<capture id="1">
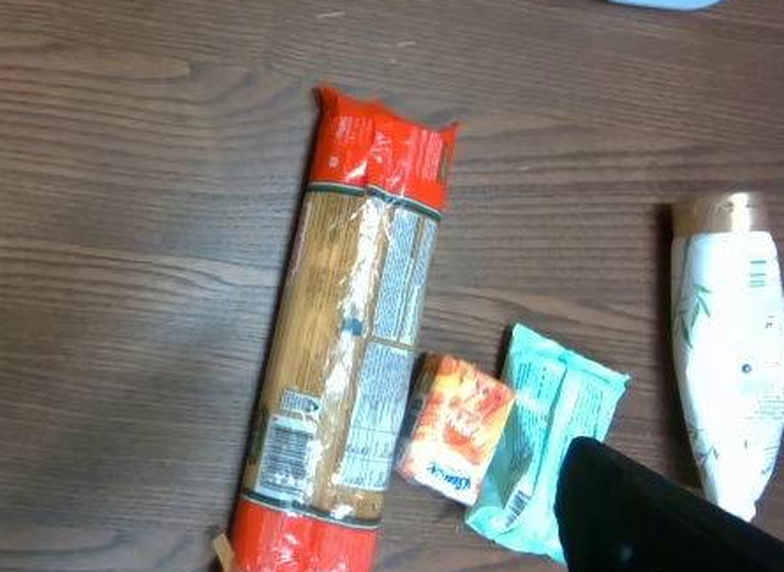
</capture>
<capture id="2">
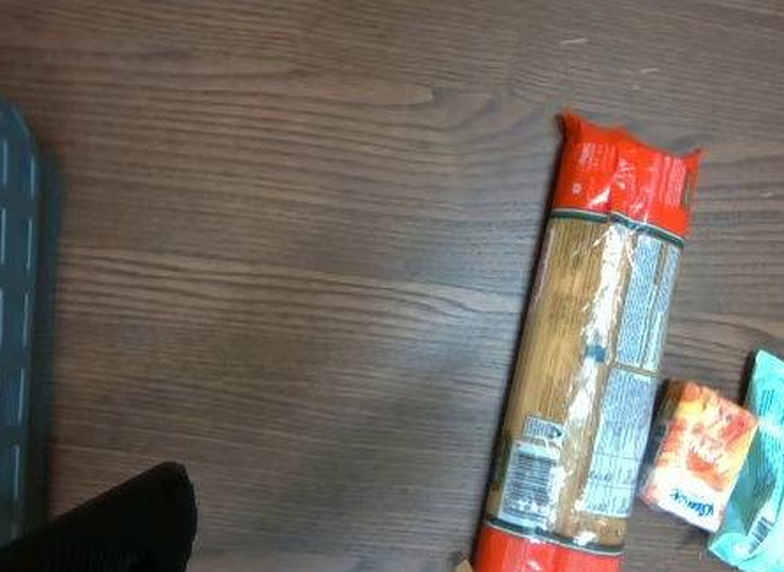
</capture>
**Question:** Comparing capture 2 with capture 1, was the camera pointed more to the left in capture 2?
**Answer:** yes

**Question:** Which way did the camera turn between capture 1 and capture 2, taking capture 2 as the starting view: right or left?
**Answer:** right

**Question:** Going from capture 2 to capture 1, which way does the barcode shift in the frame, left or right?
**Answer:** left

